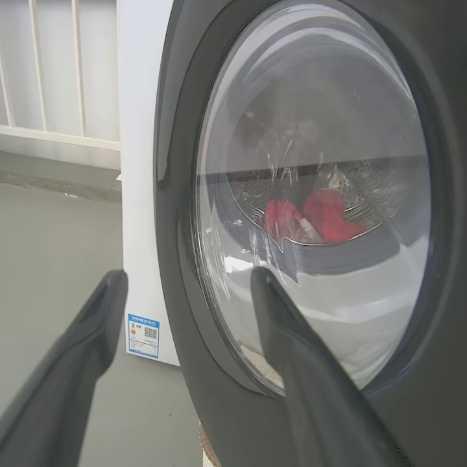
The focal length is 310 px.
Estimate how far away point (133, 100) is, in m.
0.434
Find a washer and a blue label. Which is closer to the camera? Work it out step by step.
Washer: at (139, 163), depth ≈ 47.6 cm
Blue label: at (143, 335), depth ≈ 66.0 cm
Depths: 47.6 < 66.0
Answer: washer
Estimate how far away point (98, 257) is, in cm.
105.0
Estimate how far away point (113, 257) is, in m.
1.046
